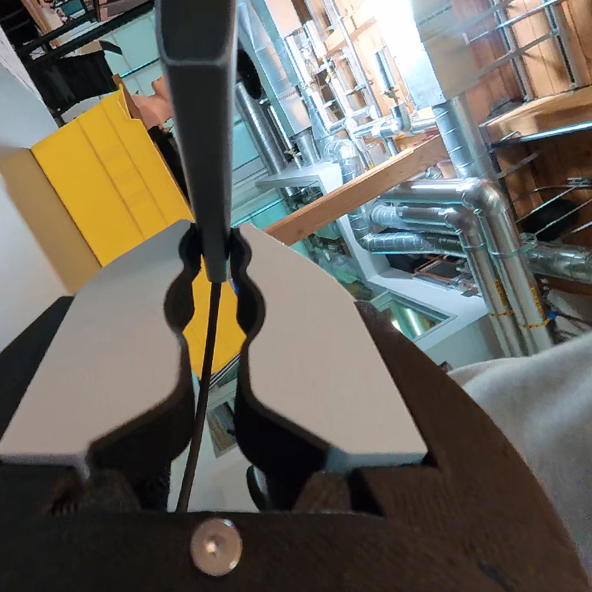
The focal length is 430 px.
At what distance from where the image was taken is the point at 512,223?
8.987 ft

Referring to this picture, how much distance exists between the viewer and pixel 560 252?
285.3 cm

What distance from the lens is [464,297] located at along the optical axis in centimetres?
389.3

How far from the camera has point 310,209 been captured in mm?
3119

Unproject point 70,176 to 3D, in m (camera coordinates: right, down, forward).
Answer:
(-0.213, -0.114, 0.359)

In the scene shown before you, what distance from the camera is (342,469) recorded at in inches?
2.66

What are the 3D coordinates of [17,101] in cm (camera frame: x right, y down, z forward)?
(-30.2, -21.2, 39.7)

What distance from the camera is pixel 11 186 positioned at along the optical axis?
248 mm

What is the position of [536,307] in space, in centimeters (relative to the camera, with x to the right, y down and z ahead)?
(141.3, 2.9, 294.8)

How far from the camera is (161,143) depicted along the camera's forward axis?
159.1 cm

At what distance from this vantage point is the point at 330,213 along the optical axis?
3.177 metres

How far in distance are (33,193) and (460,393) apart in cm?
33.0

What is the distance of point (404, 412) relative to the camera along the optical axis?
0.249 feet
